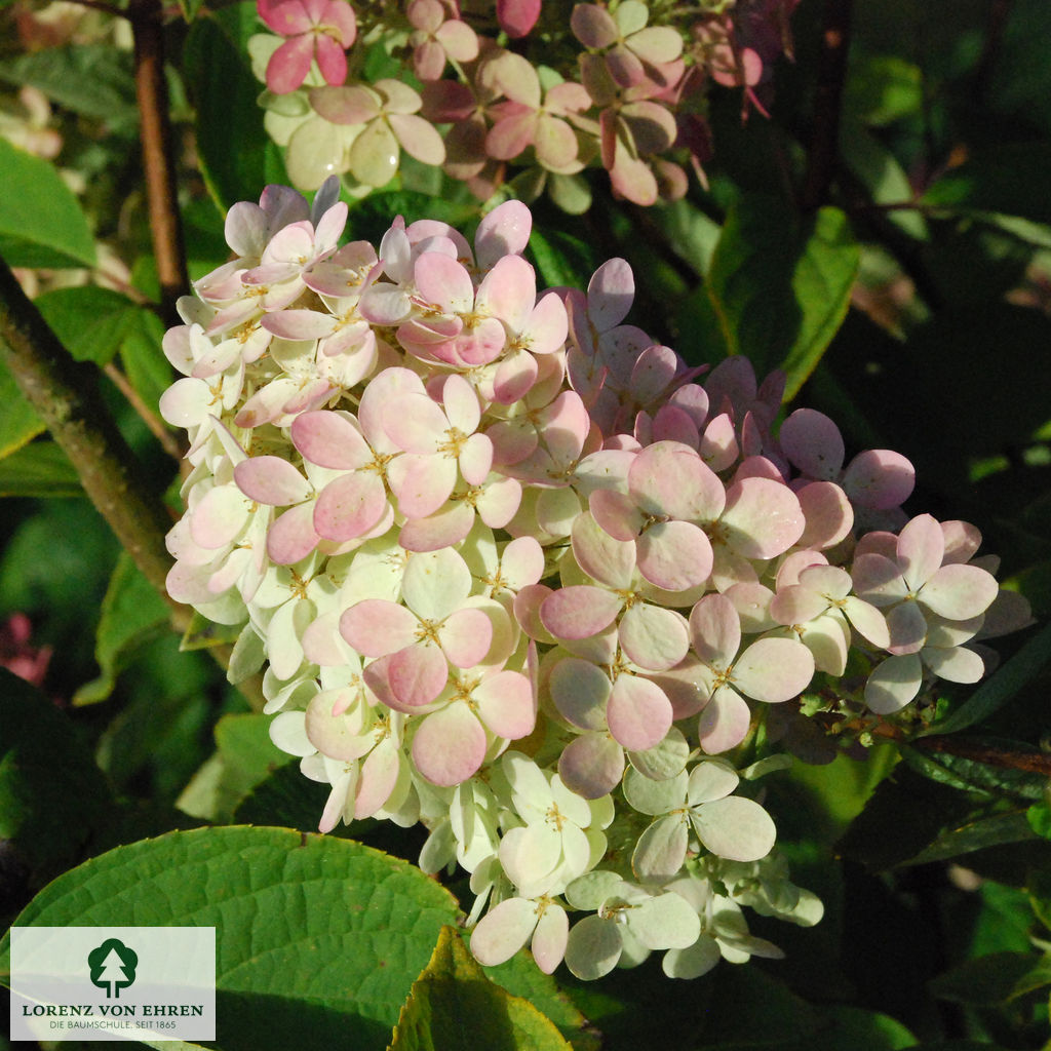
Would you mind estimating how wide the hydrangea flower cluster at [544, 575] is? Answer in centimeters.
11.9 cm
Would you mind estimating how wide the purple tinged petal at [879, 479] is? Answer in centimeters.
1.5 cm
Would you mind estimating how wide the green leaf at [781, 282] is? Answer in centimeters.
4.1 cm
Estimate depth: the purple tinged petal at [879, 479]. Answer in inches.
13.3 in
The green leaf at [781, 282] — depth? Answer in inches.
17.9 in
